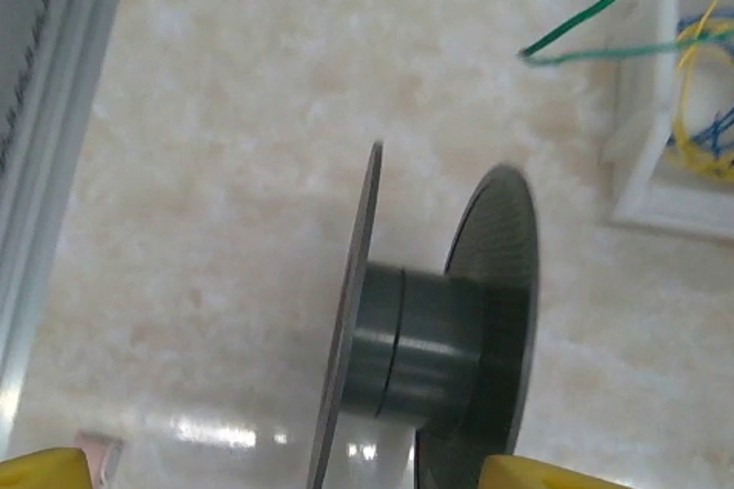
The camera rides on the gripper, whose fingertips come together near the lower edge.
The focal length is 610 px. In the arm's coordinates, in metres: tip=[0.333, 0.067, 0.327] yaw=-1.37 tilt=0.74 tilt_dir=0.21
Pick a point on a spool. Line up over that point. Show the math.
Spool: pixel (430, 355)
Where the gripper would land: (286, 447)
Offset right in the image ≈ 0.066 m
Offset up in the image ≈ 0.043 m
Image right, in the arm's axes = (cos(yaw), sin(yaw)) = (cos(-1.37), sin(-1.37)) = (0.199, -0.980)
Image up, in the arm's axes = (-sin(yaw), cos(yaw)) = (0.980, 0.199)
Move = offset right × image right + offset up × image up = 0.066 × (0.199, -0.980) + 0.043 × (0.980, 0.199) = (0.055, -0.056) m
Target = tip + move = (0.333, 0.067) + (0.055, -0.056) = (0.388, 0.011) m
Distance to move = √(0.055² + (-0.056)²) = 0.078 m
Lined up before the move (within 0.02 m)? 0.078 ≥ 0.02, so no
